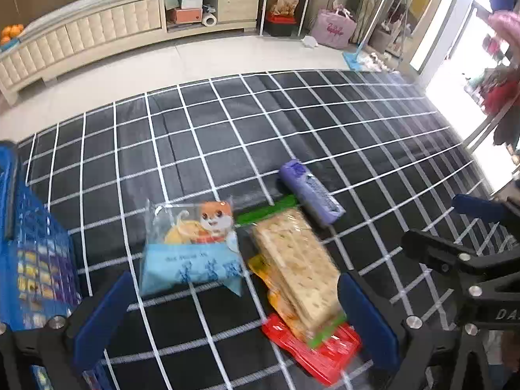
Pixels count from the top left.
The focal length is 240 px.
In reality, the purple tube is 30 mm wide.
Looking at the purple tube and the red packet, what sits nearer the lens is the red packet.
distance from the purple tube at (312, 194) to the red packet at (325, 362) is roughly 163 mm
